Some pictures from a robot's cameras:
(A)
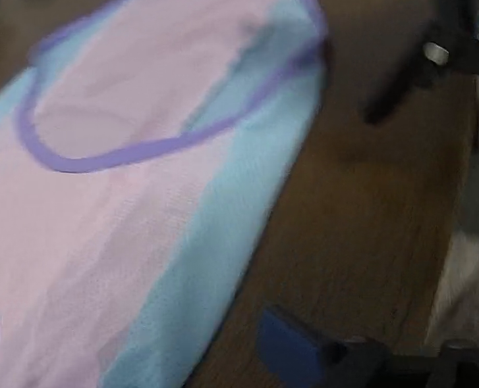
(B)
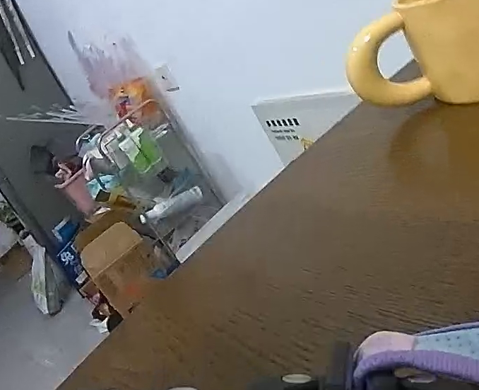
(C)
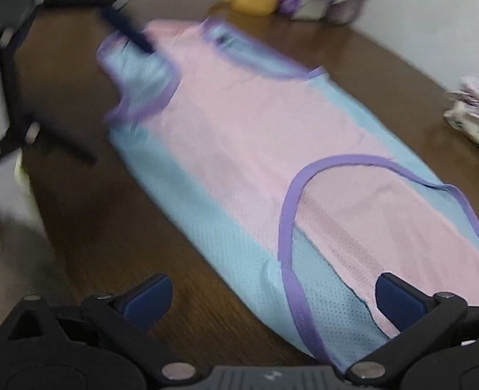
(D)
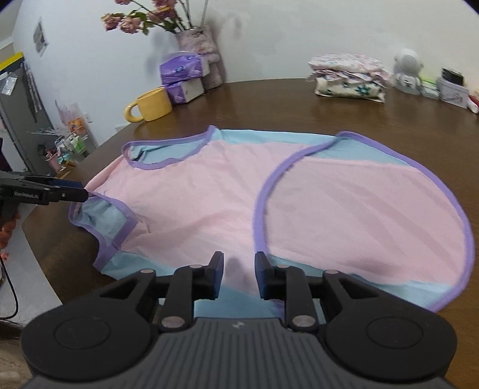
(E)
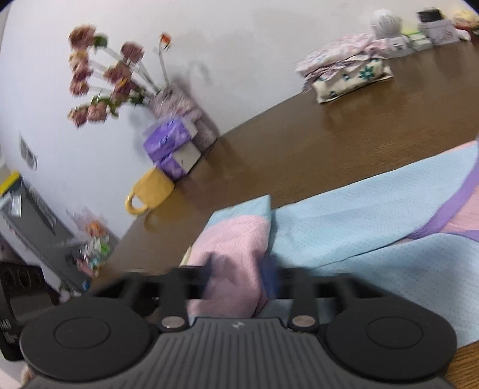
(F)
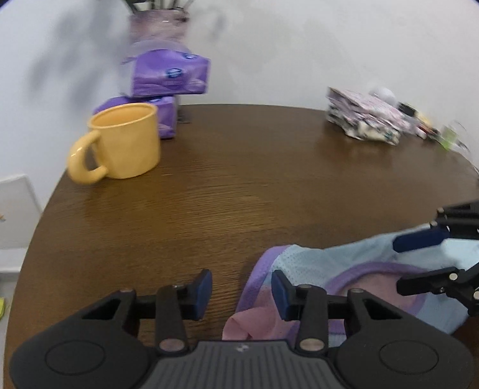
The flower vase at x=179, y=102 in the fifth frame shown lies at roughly 63 cm from the camera.
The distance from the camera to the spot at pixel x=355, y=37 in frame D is 47 cm.
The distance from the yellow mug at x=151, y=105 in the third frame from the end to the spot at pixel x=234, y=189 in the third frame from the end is 47 cm.
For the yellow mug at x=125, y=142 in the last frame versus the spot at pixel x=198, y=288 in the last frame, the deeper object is the yellow mug at x=125, y=142 in the last frame.
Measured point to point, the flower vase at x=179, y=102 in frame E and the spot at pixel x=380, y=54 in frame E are 57 cm apart.
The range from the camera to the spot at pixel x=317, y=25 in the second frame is 94 cm.
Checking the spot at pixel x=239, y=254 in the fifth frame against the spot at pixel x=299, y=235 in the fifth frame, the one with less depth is the spot at pixel x=239, y=254 in the fifth frame.
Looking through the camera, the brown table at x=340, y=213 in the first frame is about 23 cm away.
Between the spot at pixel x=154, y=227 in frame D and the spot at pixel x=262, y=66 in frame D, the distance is 69 cm.
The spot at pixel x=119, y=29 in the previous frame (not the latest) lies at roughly 56 cm from the camera.
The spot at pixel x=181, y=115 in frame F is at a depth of 50 cm.
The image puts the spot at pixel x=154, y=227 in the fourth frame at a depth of 25 cm.
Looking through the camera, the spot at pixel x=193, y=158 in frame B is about 179 cm away.
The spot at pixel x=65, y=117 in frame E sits 95 cm from the camera.
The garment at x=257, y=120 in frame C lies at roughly 33 cm from the camera.
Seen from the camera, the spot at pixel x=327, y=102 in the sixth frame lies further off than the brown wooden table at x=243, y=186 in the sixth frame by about 38 cm.
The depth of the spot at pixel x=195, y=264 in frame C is 21 cm.
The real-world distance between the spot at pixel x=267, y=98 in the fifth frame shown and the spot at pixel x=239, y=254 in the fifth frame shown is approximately 61 cm.
